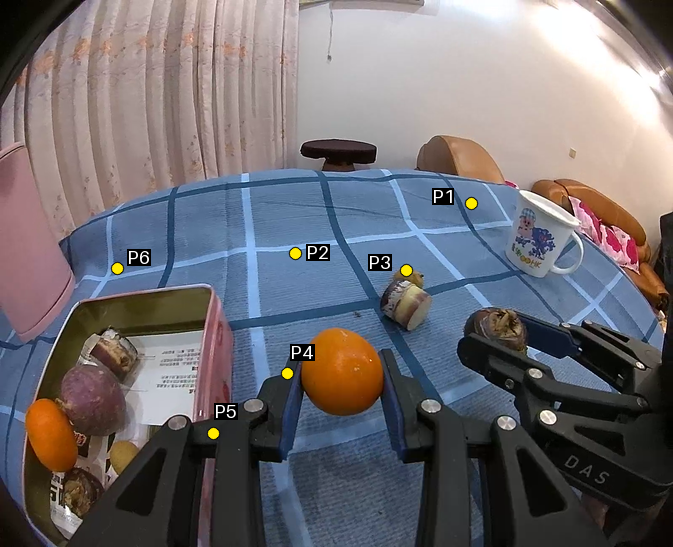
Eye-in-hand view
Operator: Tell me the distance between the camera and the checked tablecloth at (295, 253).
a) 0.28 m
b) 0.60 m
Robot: a
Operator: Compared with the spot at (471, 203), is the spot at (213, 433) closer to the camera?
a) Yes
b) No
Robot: a
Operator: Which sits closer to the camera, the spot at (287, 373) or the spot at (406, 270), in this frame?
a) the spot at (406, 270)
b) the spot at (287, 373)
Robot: b
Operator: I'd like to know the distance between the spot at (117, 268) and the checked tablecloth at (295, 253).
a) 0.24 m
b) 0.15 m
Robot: a
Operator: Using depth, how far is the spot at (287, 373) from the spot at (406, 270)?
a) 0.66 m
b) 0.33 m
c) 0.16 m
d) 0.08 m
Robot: c
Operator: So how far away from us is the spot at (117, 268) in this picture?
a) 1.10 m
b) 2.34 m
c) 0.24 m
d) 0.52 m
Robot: c
